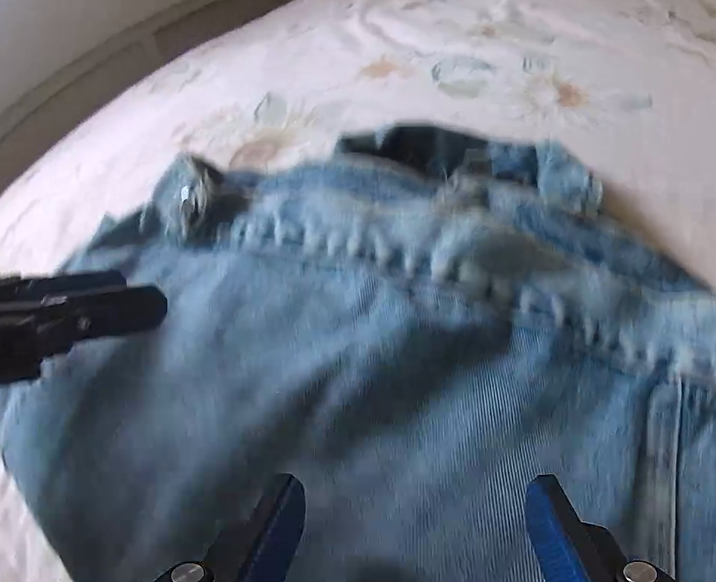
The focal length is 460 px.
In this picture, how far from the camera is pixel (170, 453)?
6.6 in.

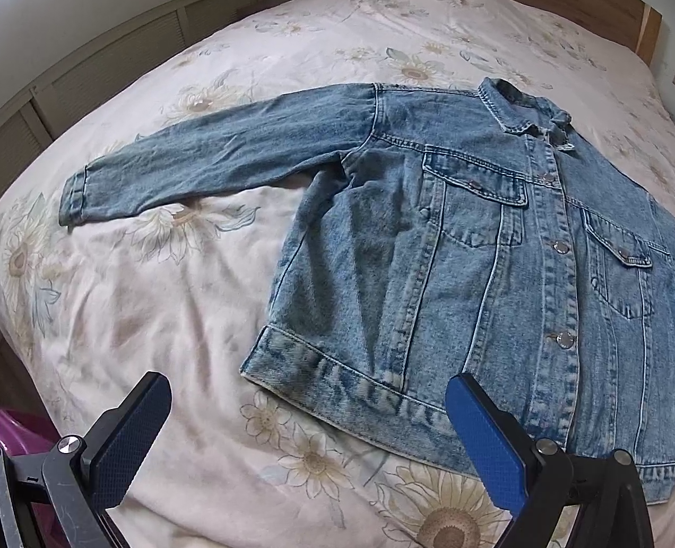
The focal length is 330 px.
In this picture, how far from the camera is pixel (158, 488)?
6.8 in.

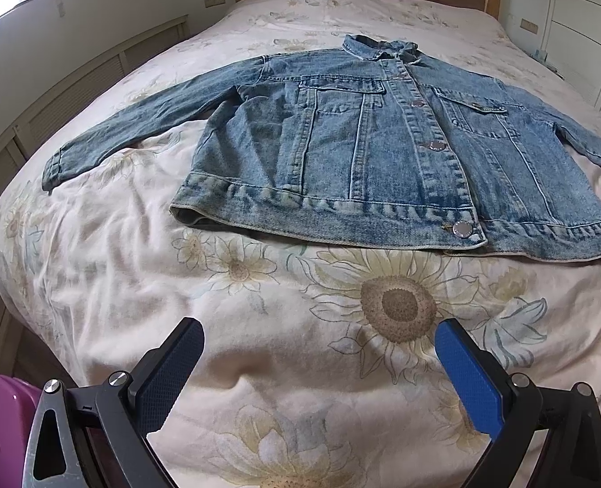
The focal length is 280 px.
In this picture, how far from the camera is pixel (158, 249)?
8.2 in.

